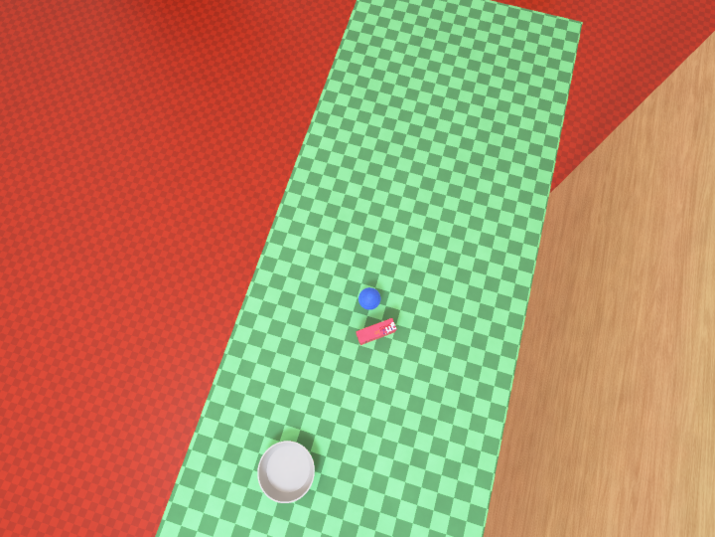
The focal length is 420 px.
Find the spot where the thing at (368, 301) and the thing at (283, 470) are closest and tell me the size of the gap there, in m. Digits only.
0.246
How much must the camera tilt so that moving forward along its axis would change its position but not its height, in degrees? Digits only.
75
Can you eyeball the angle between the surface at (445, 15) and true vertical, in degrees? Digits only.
90
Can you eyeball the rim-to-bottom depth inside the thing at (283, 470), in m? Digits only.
0.022
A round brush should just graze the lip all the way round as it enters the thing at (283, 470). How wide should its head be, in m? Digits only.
0.086
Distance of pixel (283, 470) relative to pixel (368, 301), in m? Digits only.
0.310
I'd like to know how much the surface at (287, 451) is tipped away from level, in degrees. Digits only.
1
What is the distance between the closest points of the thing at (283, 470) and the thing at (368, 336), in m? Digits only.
0.187
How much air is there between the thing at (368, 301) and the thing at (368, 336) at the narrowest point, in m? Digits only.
0.029
